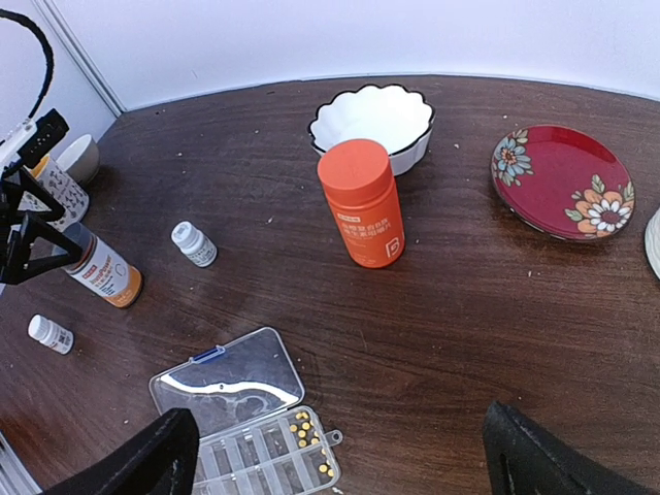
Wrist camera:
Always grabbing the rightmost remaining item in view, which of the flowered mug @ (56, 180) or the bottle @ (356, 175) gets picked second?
the flowered mug
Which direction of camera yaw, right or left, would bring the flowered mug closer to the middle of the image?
left
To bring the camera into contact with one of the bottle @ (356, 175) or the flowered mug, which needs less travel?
the bottle
